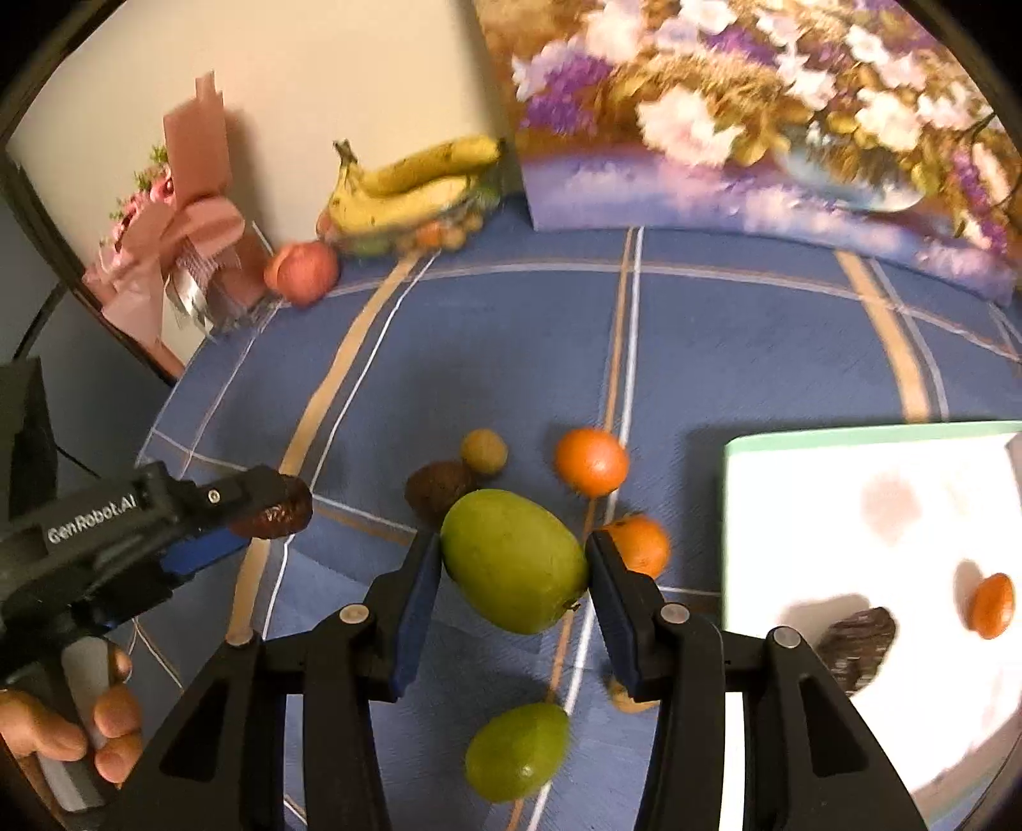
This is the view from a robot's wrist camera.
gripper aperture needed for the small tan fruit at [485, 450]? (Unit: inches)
1.1in, roughly.
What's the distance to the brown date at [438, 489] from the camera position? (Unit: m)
Looks like 0.196m.
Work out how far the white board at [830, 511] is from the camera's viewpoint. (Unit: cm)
14.8cm, roughly.
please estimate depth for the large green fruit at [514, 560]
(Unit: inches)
About 3.9in from the camera.
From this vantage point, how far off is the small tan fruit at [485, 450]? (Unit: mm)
The depth is 208mm.
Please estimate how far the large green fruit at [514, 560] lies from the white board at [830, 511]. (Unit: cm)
Best guess: 17.1cm.
